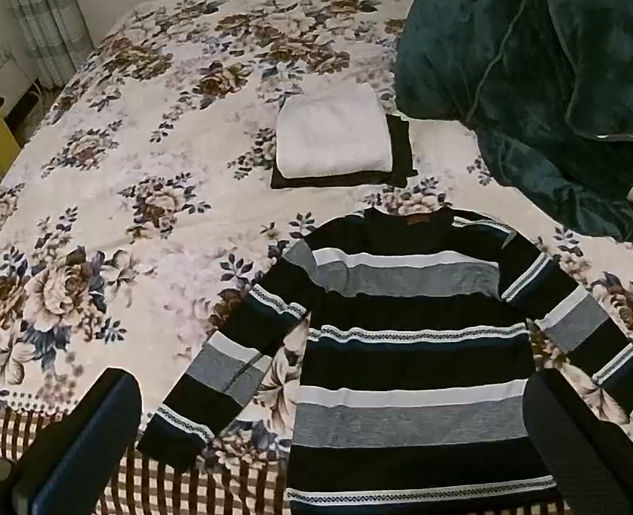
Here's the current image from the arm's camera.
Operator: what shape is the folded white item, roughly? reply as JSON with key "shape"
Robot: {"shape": "rectangular"}
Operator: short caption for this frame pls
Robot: Laundry folding on a bed
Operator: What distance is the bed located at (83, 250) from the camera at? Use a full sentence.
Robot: In camera coordinates, the bed located at (83, 250) has a depth of 0.939 metres.
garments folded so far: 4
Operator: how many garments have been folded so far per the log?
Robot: 4 garments have been folded so far.
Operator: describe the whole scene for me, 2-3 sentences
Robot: A long-sleeved striped top is spread out on a bed with a flower-print cover. Behind it is a small stack of folded cloth, white over dark, and a bunched-up dark green plush fabric sits to the right. Two dark gripper jaws come in from the bottom corners.
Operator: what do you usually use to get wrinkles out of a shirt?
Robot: An iron
